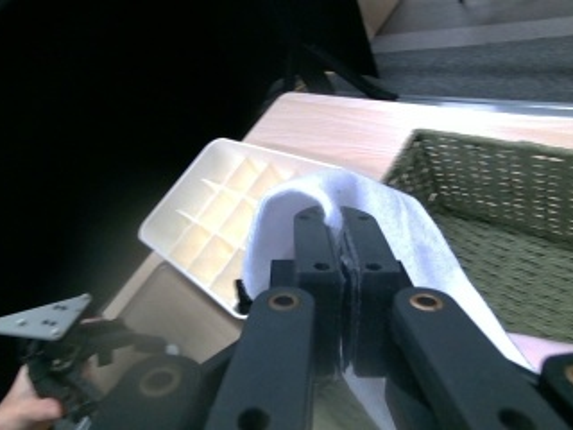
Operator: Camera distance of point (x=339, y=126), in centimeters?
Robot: 60.8 centimeters
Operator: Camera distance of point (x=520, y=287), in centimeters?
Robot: 34.0 centimeters
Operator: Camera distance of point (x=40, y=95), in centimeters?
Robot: 112.9 centimeters
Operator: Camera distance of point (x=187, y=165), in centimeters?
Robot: 149.8 centimeters
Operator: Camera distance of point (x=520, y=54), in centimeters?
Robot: 135.9 centimeters
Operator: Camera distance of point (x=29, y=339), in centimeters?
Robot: 38.7 centimeters
